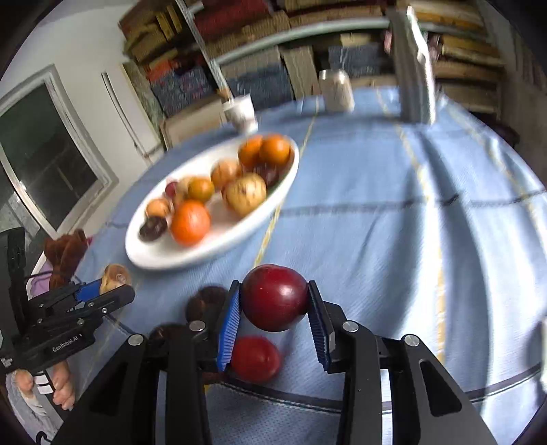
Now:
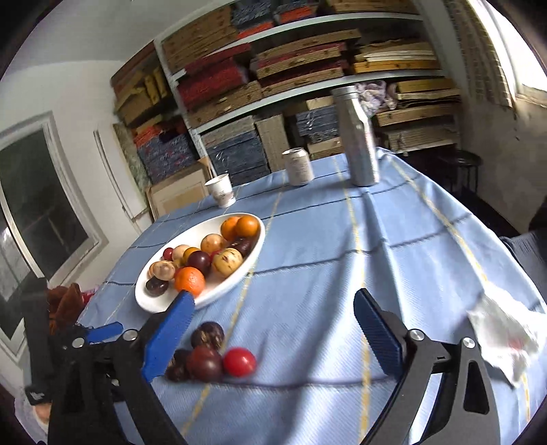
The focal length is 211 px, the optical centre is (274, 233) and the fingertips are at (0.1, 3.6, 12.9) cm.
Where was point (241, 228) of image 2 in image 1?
[266, 151]
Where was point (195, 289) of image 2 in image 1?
[195, 234]
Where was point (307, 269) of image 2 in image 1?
[358, 217]
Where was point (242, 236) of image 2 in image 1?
[267, 161]
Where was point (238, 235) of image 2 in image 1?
[261, 160]
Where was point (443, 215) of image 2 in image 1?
[517, 182]
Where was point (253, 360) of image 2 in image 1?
[275, 356]
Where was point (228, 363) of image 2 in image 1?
[236, 359]
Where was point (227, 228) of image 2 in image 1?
[247, 151]
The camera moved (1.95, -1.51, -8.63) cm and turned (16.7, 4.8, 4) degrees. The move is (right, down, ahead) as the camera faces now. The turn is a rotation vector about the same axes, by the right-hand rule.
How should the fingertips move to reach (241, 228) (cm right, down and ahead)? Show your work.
Match in image 1: (266, 151)
Lens distortion: too large to triangulate
Depth ≈ 33.6 cm
Right of the camera ≈ -5.4 cm
Down from the camera ≈ -0.9 cm
From the fingertips = (right, down, depth) - fingertips = (-5.4, -0.9, 33.6) - (0.1, 3.6, 12.9) = (-5.5, -4.5, 20.7) cm
Between the fingers? no
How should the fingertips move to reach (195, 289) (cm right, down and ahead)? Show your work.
Match in image 1: (195, 234)
Lens distortion: too large to triangulate
Depth ≈ 26.3 cm
Right of the camera ≈ -10.7 cm
Down from the camera ≈ 7.6 cm
From the fingertips = (right, down, depth) - fingertips = (-10.7, 7.6, 26.3) - (0.1, 3.6, 12.9) = (-10.8, 4.0, 13.4) cm
Between the fingers? no
